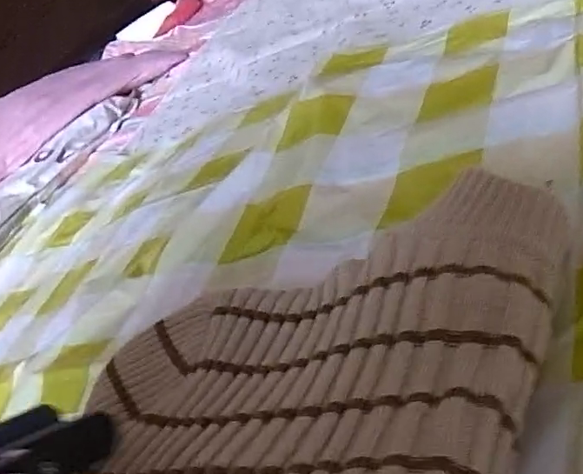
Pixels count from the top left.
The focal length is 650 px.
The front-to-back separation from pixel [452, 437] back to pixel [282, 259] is 9.0 in.
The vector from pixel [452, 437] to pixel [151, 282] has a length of 12.3 in.
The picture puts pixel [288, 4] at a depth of 38.5 in.
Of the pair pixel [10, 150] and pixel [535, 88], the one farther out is pixel [10, 150].
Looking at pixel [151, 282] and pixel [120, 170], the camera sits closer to pixel [151, 282].
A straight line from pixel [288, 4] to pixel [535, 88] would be 26.9 in long.
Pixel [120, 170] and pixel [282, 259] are 17.2 in apart.
